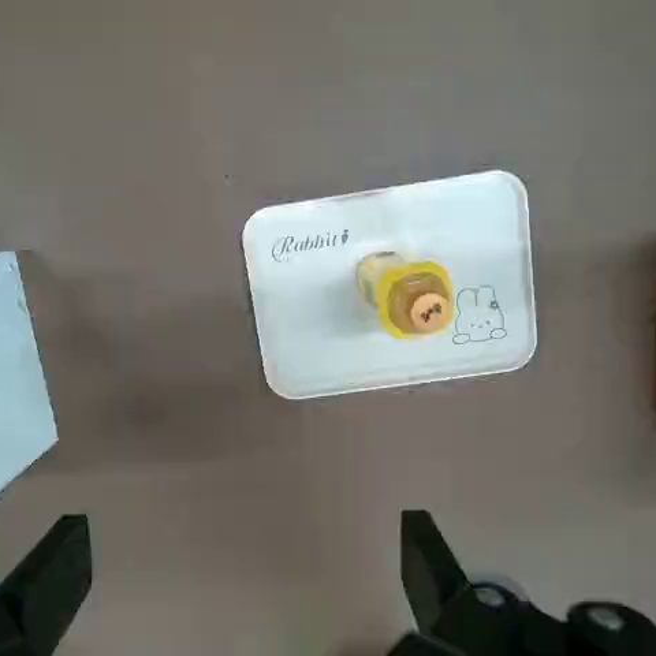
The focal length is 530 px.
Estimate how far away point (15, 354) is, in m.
0.589
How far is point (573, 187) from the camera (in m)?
0.559
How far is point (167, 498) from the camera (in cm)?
66.0
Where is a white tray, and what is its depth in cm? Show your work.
Position in the image: (324, 345)
Edge pixels: (254, 309), (531, 266)
Span in the image = sqrt((531 - 254)^2 + (309 - 266)^2) = 280 px
True span ≈ 30.9 cm
Distance from the camera = focal length * true span / span in the image = 530 * 30.9 / 280 = 58.5 cm
